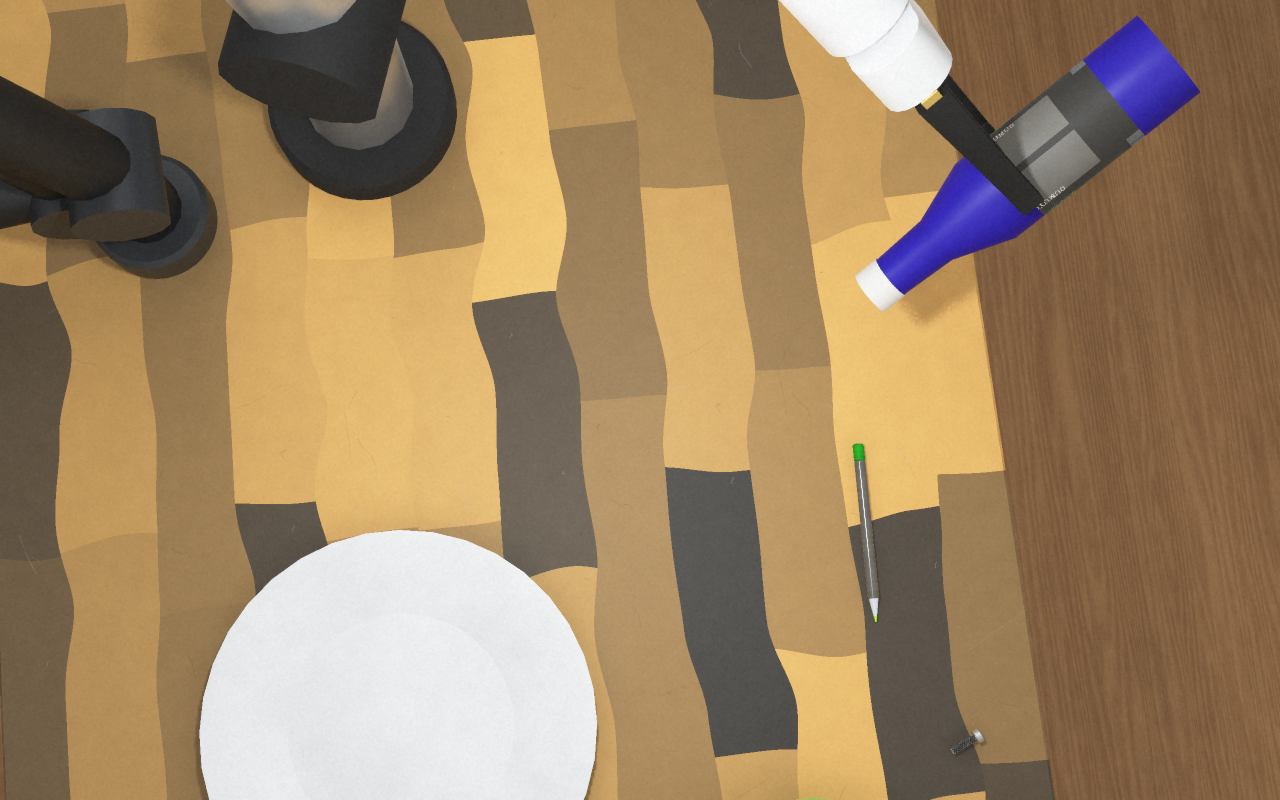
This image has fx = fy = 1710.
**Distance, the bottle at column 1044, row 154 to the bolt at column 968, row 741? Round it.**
39 cm.

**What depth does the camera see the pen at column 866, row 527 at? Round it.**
117 cm.

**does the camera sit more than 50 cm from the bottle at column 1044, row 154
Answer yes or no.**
Yes.

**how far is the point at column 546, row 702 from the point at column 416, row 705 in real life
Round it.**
9 cm.

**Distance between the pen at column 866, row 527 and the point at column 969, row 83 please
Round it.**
101 cm.

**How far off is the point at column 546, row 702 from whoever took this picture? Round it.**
114 cm.

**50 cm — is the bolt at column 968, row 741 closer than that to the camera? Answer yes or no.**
No.

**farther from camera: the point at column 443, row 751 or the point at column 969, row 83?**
The point at column 969, row 83.

